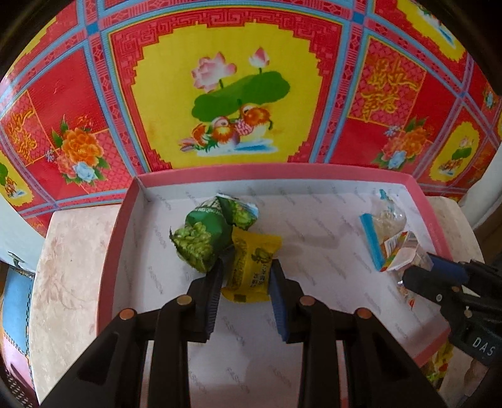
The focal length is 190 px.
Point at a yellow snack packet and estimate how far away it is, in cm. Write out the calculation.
Position in the image: (251, 267)
Edges: (243, 303), (258, 233)
Size in pixels = sqrt((258 - 243)^2 + (303 - 233)^2) = 72 px
Real size: about 4.3 cm
Distance from the camera = focal length * real size / size in pixels = 190 * 4.3 / 72 = 11.3 cm
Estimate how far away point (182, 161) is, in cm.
13.6
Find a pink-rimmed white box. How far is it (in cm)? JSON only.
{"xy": [119, 238], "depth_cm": 11.2}
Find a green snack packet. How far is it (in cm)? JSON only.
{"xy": [204, 242], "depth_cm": 10.3}
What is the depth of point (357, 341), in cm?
5.3
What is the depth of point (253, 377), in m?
0.087
